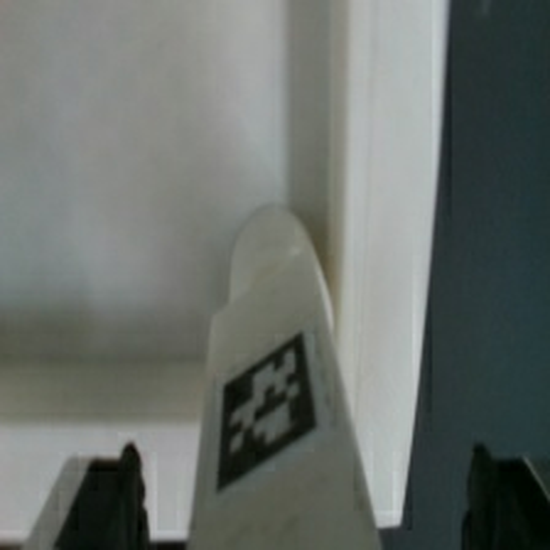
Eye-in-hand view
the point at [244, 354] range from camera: 9.5 cm
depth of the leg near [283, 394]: 8.1 cm
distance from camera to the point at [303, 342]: 8.8 cm
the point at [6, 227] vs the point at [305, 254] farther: The point at [6, 227]
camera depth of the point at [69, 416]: 12.5 cm
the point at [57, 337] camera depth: 14.2 cm
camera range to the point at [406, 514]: 17.7 cm
